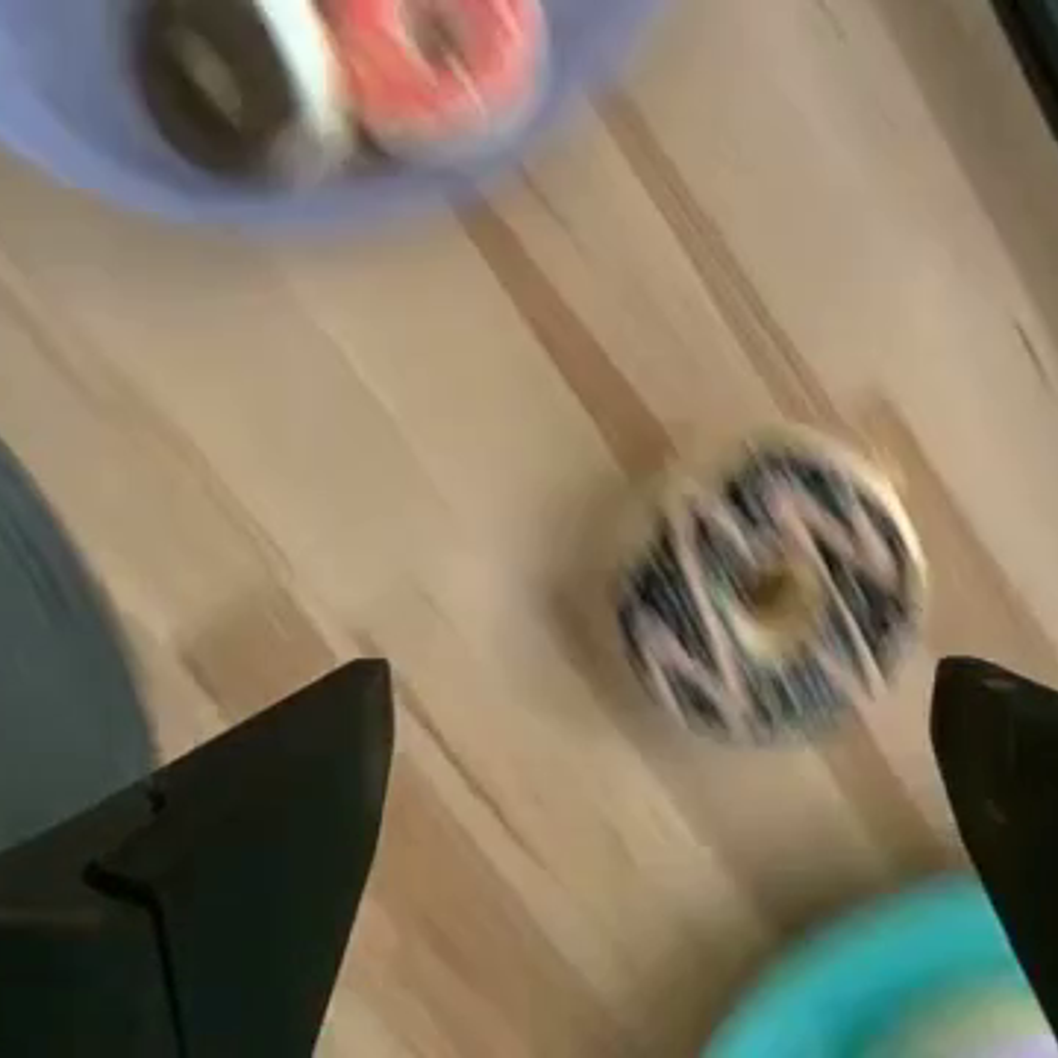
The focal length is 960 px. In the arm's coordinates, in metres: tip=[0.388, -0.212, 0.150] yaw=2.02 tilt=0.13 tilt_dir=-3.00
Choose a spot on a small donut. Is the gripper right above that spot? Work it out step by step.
Small donut: at (768, 598)
Spot straight below the gripper: (604, 471)
Offset right in the image ≈ 0.039 m
Offset up in the image ≈ -0.029 m
Image right, in the arm's axes = (cos(yaw), sin(yaw)) = (cos(2.02), sin(2.02)) = (-0.434, 0.901)
Image up, in the arm's axes = (-sin(yaw), cos(yaw)) = (-0.901, -0.434)
Move = offset right × image right + offset up × image up = 0.039 × (-0.434, 0.901) + (-0.029) × (-0.901, -0.434) = (0.009, 0.048) m
New position = tip + move = (0.388, -0.212) + (0.009, 0.048) = (0.397, -0.164) m
Length of the move = √(0.009² + 0.048²) = 0.049 m
Lined up (within 0.02 m)? 0.049 ≥ 0.02, so no
